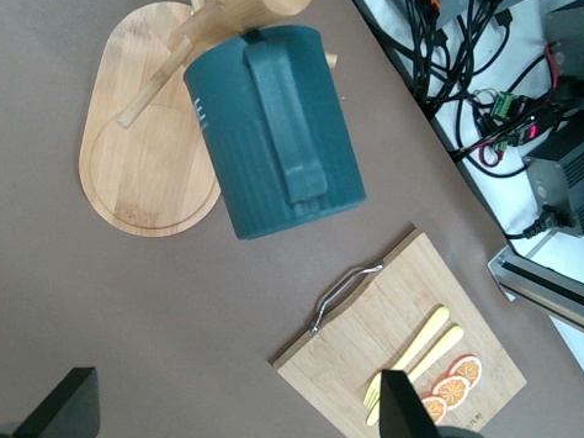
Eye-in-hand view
If a hook dragged the wooden mug tree horizontally until it reached the nearer side edge of the picture, would it move left or right? Format: JSON Answer: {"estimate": "left"}
A person faces the camera. To push the wooden mug tree toward the dark teal cup, which way should they slide it, their right or left? Format: JSON Answer: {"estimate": "left"}
Rebuilding this photo as paper cutout layers, should the wooden mug tree be placed in front of the dark teal cup? Format: JSON Answer: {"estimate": "no"}
A horizontal line sweeps down the photo from the top edge. Which of the dark teal cup or the wooden mug tree does it touch first? Format: JSON Answer: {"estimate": "the dark teal cup"}
